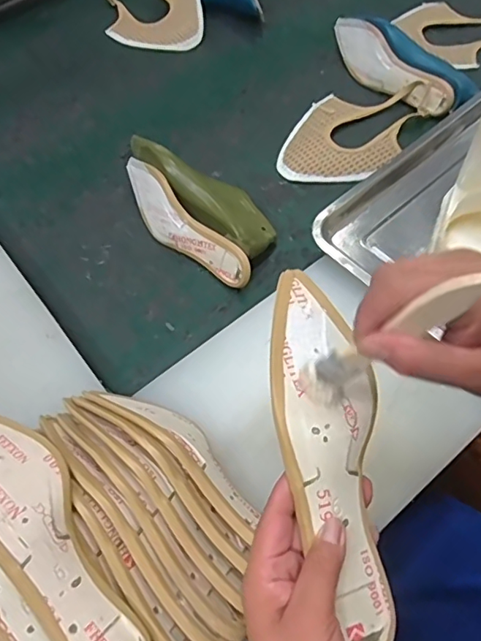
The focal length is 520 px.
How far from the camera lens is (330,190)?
2.346ft

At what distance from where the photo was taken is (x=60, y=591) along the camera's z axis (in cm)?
36.9

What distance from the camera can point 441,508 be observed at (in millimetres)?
533

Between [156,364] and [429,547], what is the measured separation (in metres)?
0.33

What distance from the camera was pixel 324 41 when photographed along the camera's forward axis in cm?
89.4

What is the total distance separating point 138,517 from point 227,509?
0.07m

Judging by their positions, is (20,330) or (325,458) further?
(20,330)

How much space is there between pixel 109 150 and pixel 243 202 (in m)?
0.27

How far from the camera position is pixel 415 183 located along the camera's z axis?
64.4cm

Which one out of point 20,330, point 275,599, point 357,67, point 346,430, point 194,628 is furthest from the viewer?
point 357,67

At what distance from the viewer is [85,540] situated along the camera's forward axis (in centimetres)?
40.1

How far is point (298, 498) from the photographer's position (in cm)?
32.8

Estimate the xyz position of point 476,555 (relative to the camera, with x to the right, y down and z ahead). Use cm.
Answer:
(20.3, 20.2, 45.3)

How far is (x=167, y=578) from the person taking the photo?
400 millimetres

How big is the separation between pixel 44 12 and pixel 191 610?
1.13 m

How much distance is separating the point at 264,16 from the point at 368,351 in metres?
0.89

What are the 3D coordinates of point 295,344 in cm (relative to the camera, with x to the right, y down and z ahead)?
(3.8, 1.6, 35.5)

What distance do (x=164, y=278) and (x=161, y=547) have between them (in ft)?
1.11

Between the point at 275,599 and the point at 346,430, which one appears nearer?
the point at 275,599

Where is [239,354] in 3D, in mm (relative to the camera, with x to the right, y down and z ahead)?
(-1, 43, 656)

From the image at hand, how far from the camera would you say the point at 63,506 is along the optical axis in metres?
0.40

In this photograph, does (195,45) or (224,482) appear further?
(195,45)

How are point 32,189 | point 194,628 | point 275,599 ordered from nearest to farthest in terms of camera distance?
point 275,599 < point 194,628 < point 32,189
